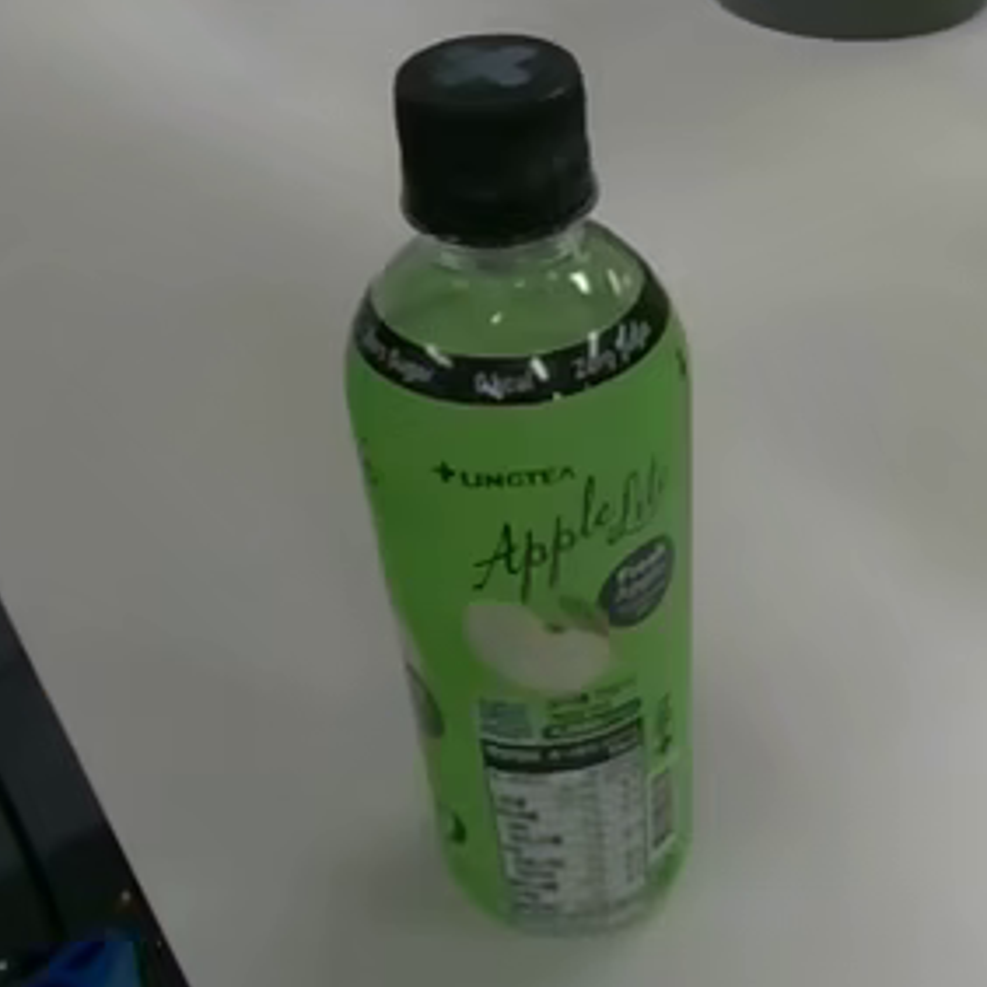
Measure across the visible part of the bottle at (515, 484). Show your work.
Physical span ≈ 6.0 cm
Opposite edges: (365, 484), (691, 484)
Span in pixels = 691 - 365 = 326 px
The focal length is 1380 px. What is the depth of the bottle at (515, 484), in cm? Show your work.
Distance = focal length · physical span / span in pixels = 1380 · 6.0 / 326 = 25.4 cm
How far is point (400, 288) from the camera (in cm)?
23.0
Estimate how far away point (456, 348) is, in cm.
22.4
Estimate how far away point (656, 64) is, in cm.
68.5
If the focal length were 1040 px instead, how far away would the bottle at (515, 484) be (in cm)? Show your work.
Distance = focal length · physical span / span in pixels = 1040 · 6.0 / 326 = 19.1 cm
